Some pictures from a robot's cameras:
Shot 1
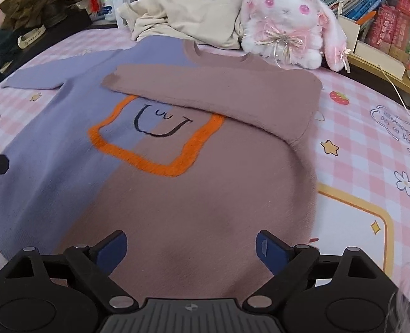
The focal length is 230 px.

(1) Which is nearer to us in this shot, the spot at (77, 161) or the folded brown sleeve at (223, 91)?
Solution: The spot at (77, 161)
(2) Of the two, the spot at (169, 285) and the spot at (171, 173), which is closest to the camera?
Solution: The spot at (169, 285)
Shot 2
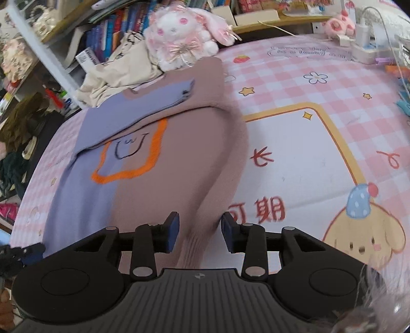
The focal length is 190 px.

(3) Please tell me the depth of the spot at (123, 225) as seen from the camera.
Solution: 21.4 centimeters
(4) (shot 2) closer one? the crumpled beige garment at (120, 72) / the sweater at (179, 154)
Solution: The sweater
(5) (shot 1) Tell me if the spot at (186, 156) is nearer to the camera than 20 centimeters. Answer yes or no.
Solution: No
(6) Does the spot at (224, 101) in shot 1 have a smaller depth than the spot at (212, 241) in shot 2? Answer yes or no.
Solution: No
